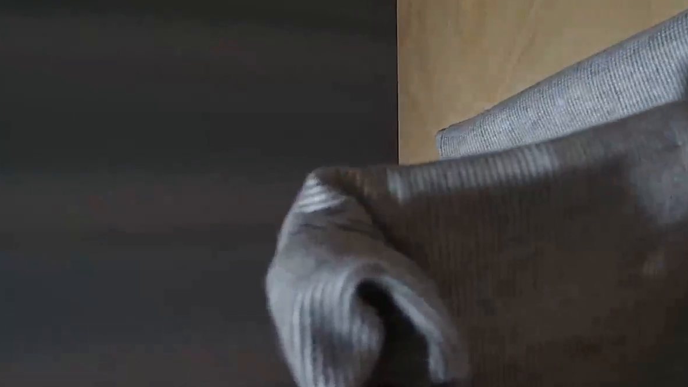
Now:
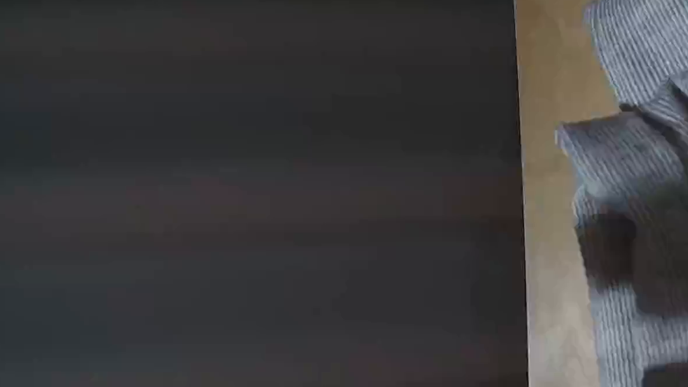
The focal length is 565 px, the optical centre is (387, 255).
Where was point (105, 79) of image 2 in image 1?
[26, 90]
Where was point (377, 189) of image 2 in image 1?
[281, 203]
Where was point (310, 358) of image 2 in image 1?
[216, 356]
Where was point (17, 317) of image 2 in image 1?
out of view
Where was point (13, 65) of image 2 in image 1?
out of view
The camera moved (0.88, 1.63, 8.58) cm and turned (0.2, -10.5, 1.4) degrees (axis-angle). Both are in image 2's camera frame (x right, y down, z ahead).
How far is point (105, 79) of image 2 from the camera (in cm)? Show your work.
In image 1: (26, 90)
Lens distortion: too large to triangulate
Depth ~ 64.9 cm
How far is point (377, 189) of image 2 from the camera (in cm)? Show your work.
In image 1: (281, 203)
Lens distortion: small
With the camera's turn undone = (281, 203) rotated by (-0.2, 10.5, -1.4) degrees = (385, 207)
Disparity in y = 207 - 189 = 18 px
Pixels from centre = 207 - 255 = -48 px
Depth = (focal length * move down - pixels from centre * move ahead) / disparity = (565 * 1.63 - (-48) * 8.58) / 18 = (920.95 - (-411.84)) / 18 = 1332.79 / 18 = 74.0 cm
